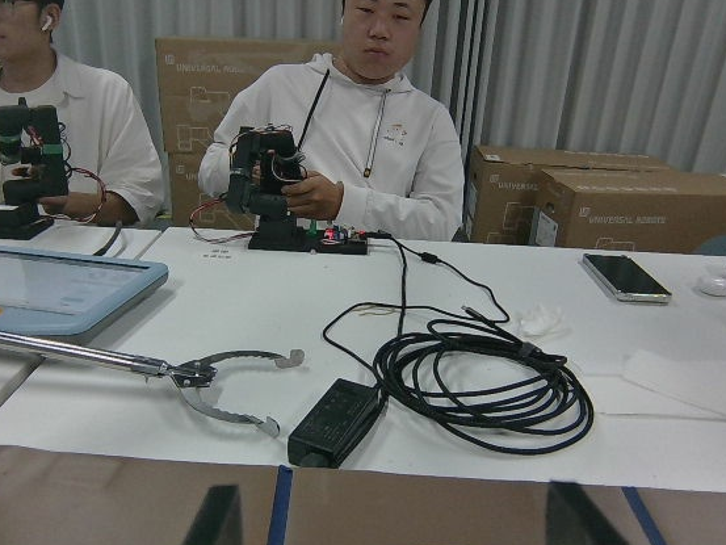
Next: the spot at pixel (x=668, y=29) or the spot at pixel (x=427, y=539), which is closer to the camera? spot at pixel (x=427, y=539)
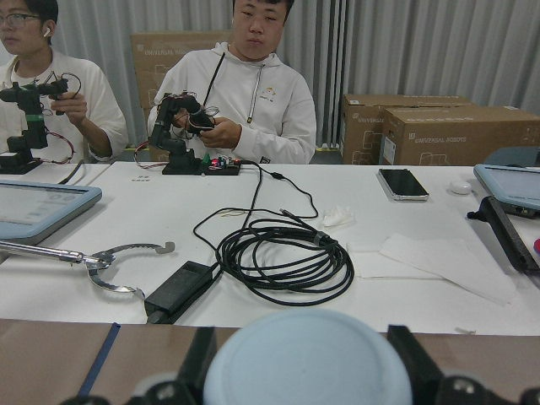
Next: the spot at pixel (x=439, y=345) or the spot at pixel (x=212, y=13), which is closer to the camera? spot at pixel (x=439, y=345)
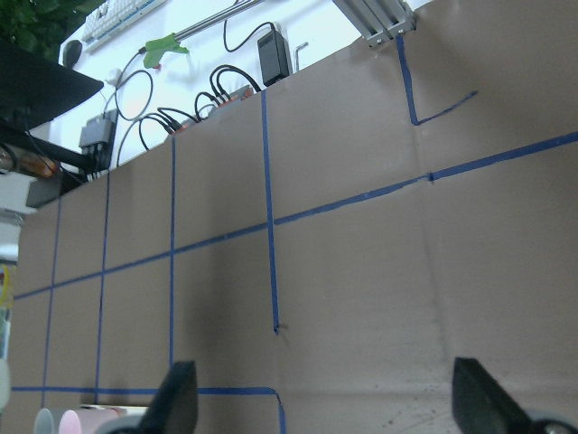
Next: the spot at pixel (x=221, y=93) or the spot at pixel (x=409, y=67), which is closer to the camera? spot at pixel (x=409, y=67)
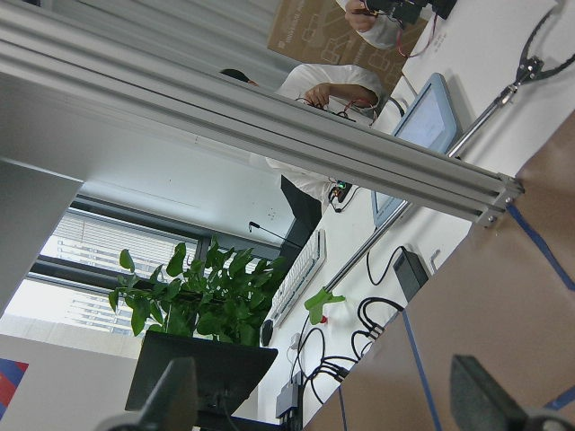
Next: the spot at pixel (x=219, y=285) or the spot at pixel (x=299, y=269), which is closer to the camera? spot at pixel (x=299, y=269)
